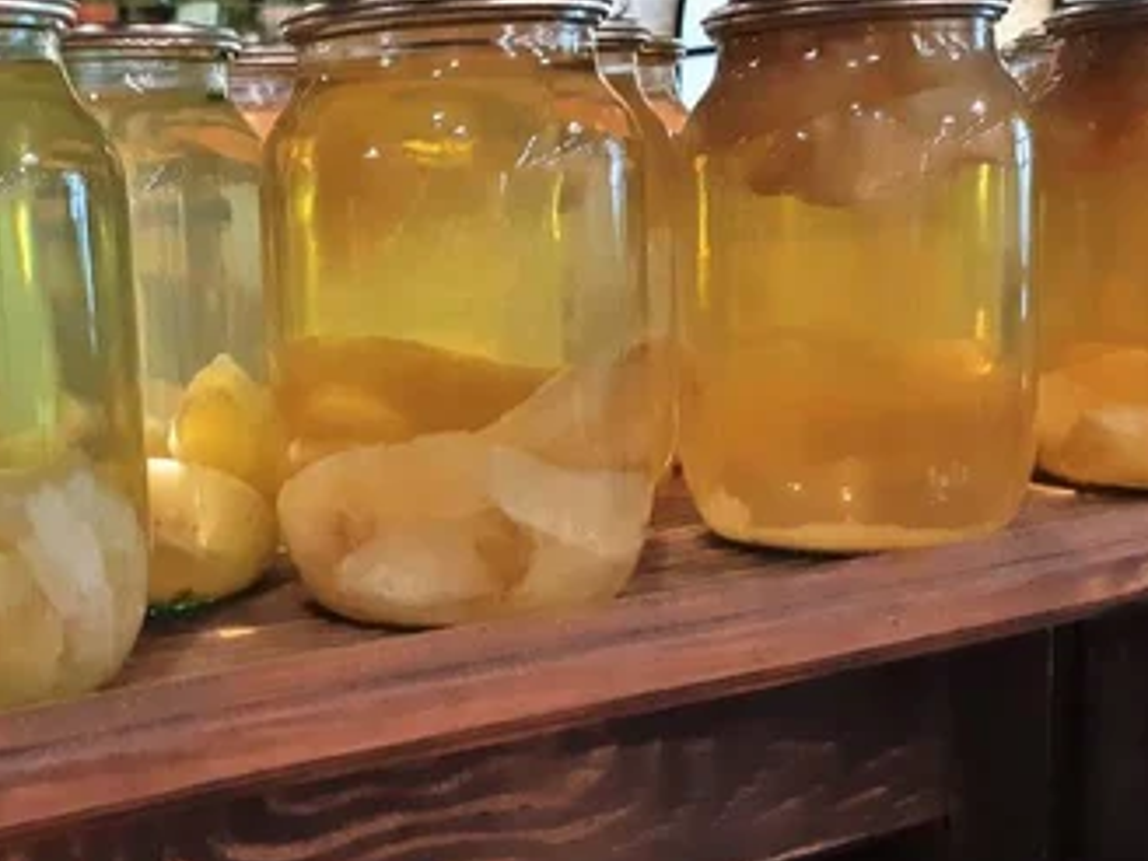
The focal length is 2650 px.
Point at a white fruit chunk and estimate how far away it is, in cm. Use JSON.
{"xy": [204, 533], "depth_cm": 70.8}
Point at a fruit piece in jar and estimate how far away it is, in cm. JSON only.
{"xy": [460, 530], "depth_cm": 67.4}
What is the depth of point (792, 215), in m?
0.732
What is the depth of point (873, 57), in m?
0.720
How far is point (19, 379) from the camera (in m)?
0.630
